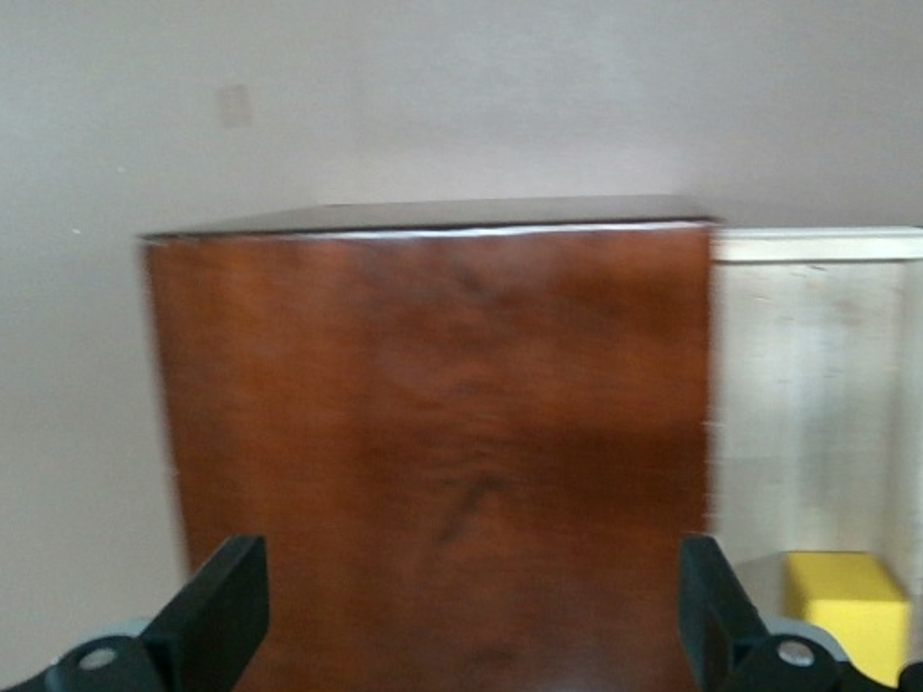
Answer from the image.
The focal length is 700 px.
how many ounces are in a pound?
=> 16 ounces
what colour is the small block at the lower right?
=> it's yellow.
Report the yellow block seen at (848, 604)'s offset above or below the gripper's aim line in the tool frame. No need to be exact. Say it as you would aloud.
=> One hundred ten millimetres down
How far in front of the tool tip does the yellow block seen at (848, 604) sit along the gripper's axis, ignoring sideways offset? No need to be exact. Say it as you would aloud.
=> One hundred eighty millimetres
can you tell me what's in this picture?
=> two black gripper fingers are in front of a big, shiny, reddish-brown boxy thing, with a pale panel and a small block to its right and a plain wall behind.
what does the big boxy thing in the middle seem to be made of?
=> it looks like it's made of varnished or stained wood.
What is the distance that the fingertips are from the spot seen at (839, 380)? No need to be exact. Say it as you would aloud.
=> Two hundred ninety millimetres
